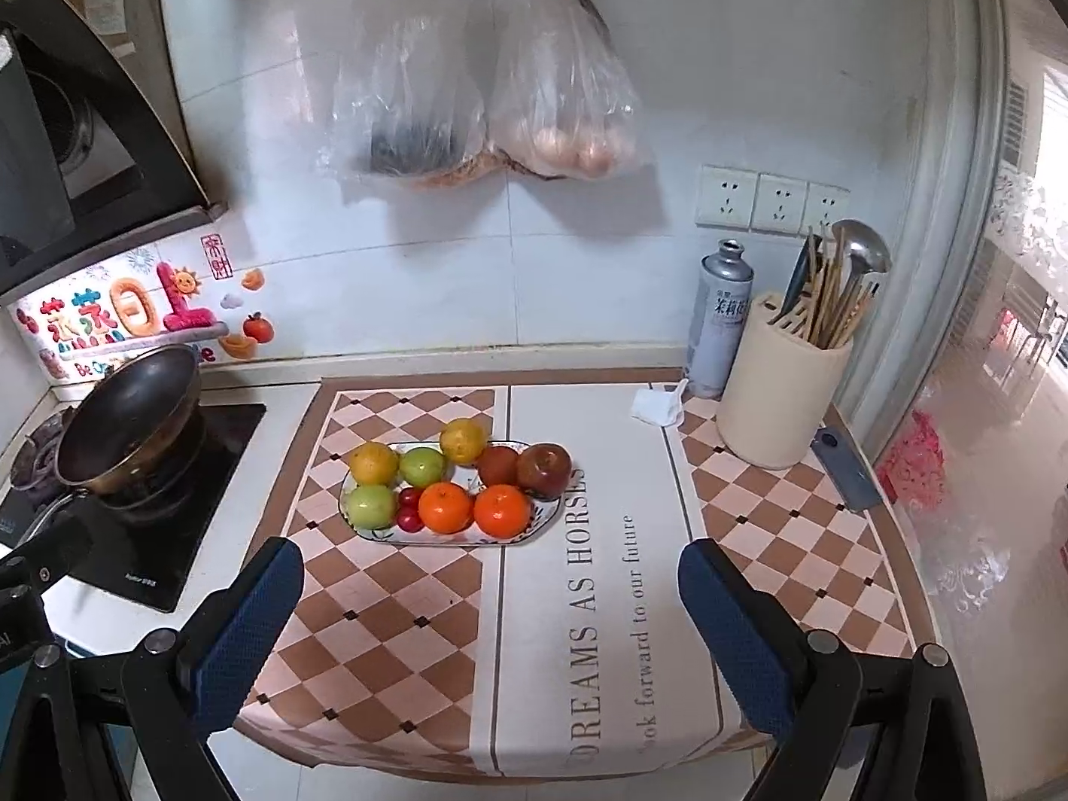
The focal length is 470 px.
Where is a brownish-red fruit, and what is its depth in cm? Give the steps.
Pixel: (544, 467)
Endpoints: (544, 443), (544, 499)
Size in the image = 499 - 443 = 56 px
Physical size ≈ 6.3 cm
Distance = focal length * physical size / size in the image = 470 * 6.3 / 56 = 52.9 cm
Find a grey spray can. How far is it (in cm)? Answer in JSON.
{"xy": [724, 290], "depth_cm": 56.0}
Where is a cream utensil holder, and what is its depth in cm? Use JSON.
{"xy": [783, 382], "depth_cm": 48.4}
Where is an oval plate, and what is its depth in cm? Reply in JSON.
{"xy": [473, 535], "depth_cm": 53.2}
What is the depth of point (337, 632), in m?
0.459
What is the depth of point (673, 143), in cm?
50.2
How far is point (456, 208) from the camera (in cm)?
59.4
